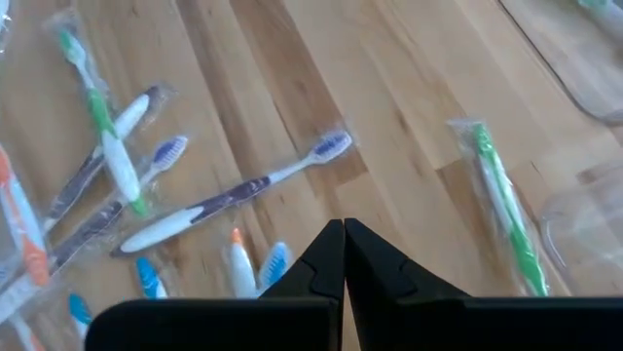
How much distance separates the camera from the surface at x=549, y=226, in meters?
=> 0.215 m
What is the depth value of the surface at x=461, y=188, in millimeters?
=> 224 mm
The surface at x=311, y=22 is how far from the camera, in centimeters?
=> 26.8 cm
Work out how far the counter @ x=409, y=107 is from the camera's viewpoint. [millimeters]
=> 243 mm
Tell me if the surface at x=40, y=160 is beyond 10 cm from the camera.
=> Yes
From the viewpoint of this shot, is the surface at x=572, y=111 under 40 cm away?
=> Yes
